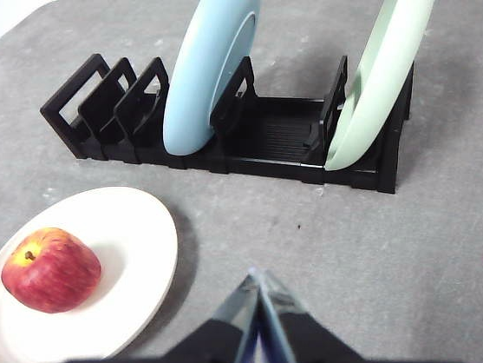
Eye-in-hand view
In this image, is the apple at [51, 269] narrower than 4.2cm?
No.
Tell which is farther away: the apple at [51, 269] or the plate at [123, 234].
The plate.
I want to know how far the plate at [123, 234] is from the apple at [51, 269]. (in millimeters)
95mm.
